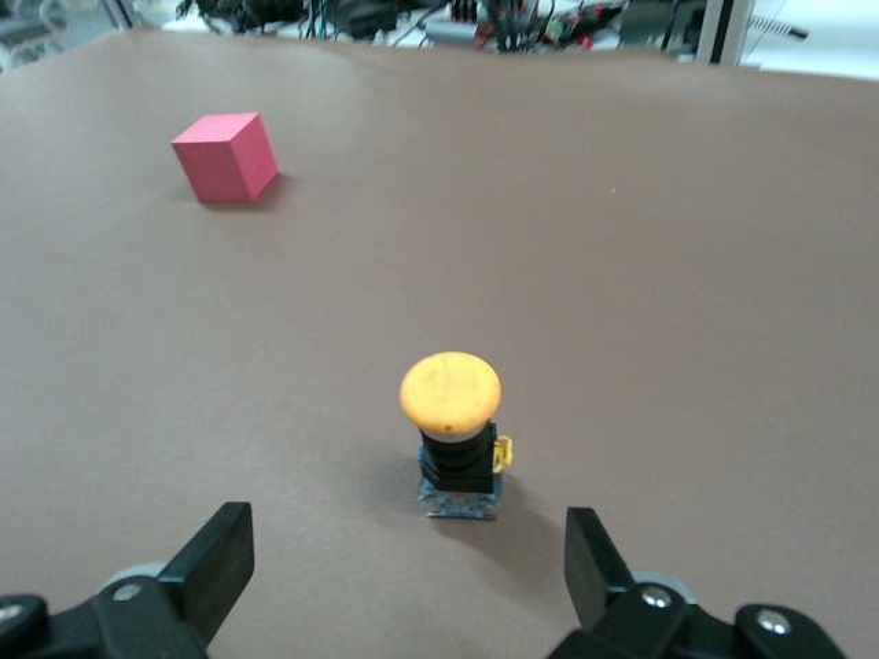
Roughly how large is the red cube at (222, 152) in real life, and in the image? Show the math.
True size: about 8.4 cm
Endpoints: (210, 115), (240, 201)
Size in the image = sqrt((240 - 210)^2 + (201 - 115)^2) = 91 px
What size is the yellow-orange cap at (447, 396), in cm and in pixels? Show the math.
True size: about 3.4 cm
Endpoints: (418, 426), (482, 361)
Size in the image = sqrt((482 - 418)^2 + (426 - 361)^2) = 91 px
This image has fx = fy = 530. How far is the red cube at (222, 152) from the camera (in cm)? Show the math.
Depth = focal length * true size / size in the image = 530 * 8.4 / 91 = 48.9 cm
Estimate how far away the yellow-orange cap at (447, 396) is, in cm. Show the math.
Depth = focal length * true size / size in the image = 530 * 3.4 / 91 = 19.8 cm
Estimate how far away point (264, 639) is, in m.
0.216
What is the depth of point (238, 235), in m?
0.448
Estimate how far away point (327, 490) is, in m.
0.262
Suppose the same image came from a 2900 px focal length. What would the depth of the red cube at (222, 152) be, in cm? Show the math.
Depth = focal length * true size / size in the image = 2900 * 8.4 / 91 = 267.7 cm
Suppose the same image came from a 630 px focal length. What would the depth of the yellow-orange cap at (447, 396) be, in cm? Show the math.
Depth = focal length * true size / size in the image = 630 * 3.4 / 91 = 23.5 cm
